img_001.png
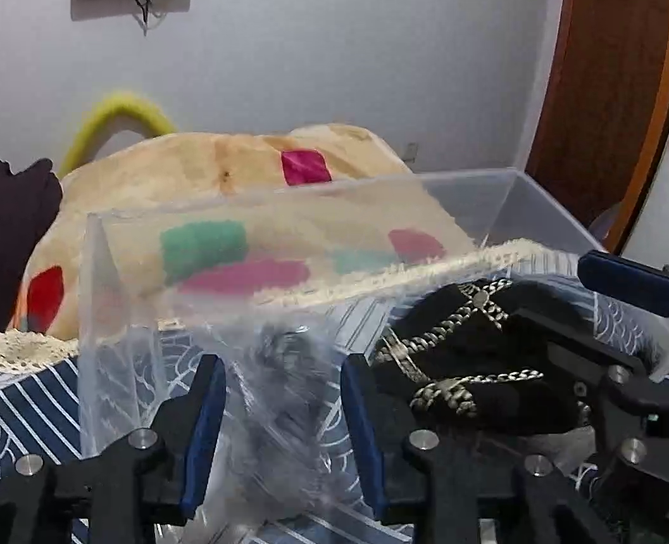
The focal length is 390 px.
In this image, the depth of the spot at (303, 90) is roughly one thousand four hundred four millimetres.
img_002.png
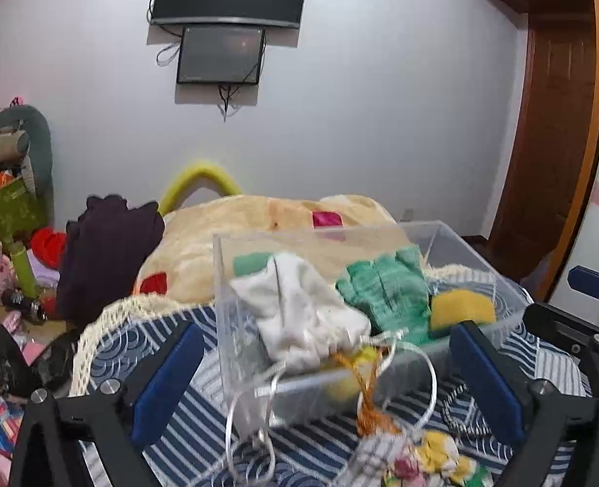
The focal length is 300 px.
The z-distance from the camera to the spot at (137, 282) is five hundred eighty millimetres.
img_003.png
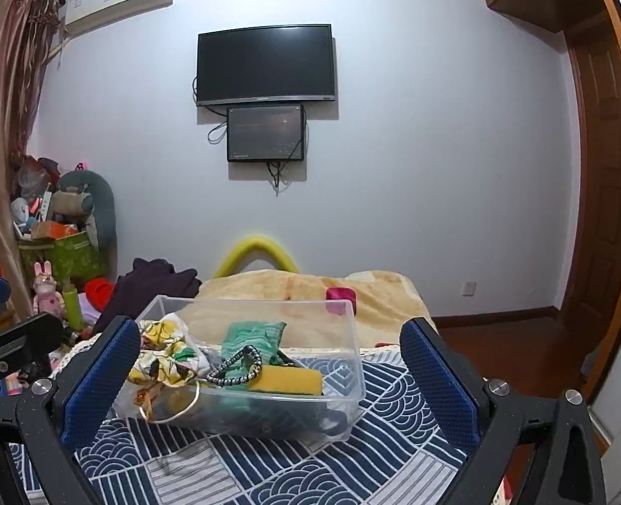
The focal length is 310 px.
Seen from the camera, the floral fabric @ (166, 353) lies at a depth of two hundred fifty-two millimetres.
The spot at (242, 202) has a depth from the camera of one thousand six hundred eighteen millimetres.
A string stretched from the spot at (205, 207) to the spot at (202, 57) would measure eight hundred thirty-eight millimetres.
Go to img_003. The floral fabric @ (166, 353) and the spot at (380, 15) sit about one thousand eight hundred forty-one millimetres from each other.
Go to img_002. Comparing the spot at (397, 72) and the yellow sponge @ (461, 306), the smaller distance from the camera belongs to the yellow sponge @ (461, 306).
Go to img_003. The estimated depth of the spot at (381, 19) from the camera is one thousand three hundred thirty-nine millimetres.
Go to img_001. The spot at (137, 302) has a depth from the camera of one hundred seventy-eight millimetres.
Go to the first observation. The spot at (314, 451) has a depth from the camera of one hundred fifty-five millimetres.
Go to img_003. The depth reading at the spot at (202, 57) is one thousand three hundred forty-two millimetres.
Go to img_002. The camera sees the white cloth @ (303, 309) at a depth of one hundred eighty millimetres.
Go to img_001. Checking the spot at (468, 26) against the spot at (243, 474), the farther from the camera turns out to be the spot at (468, 26).
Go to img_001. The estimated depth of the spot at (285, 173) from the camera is six hundred forty-nine millimetres.
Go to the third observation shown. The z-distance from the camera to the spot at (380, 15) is one thousand three hundred thirty-two millimetres.
